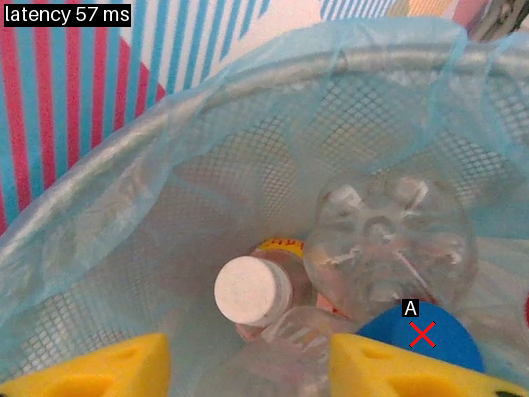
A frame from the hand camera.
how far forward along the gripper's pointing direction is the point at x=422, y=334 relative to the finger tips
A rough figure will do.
Approx. 1 cm
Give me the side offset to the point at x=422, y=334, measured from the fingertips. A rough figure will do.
Right 5 cm
